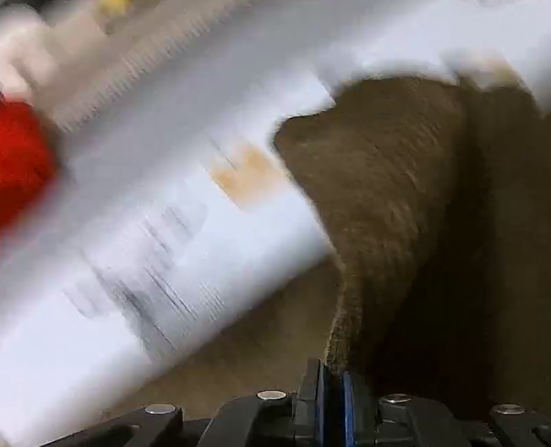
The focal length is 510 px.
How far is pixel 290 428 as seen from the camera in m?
0.09

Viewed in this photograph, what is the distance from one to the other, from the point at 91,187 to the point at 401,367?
1.990 ft

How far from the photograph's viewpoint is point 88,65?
4.377ft

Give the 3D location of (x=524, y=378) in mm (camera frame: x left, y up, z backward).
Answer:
(-117, -73, -214)

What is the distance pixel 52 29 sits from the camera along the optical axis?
1577 mm

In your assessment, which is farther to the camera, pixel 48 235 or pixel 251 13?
pixel 251 13

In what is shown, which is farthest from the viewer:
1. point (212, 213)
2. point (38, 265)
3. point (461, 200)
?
point (38, 265)

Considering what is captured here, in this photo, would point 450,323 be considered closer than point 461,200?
Yes

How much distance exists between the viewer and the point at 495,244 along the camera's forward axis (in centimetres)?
28.0

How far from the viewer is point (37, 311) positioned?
55.1cm

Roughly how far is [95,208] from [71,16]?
1279mm

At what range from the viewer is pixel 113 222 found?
599 millimetres

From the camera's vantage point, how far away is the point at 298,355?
0.31 meters

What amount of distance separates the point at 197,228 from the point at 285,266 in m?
0.14

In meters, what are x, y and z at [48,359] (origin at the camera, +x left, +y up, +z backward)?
(0.232, -0.132, -0.468)

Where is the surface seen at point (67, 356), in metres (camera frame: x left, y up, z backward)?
(0.203, -0.124, -0.454)

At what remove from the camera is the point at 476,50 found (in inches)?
18.22

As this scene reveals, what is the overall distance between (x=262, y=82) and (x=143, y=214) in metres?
0.24

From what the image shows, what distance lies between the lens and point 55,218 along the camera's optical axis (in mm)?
734

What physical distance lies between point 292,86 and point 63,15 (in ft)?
4.86

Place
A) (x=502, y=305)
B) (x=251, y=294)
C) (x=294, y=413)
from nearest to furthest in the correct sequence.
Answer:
(x=294, y=413)
(x=502, y=305)
(x=251, y=294)

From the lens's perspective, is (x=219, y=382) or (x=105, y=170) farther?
(x=105, y=170)

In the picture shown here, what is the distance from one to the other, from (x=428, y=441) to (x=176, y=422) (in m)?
0.04
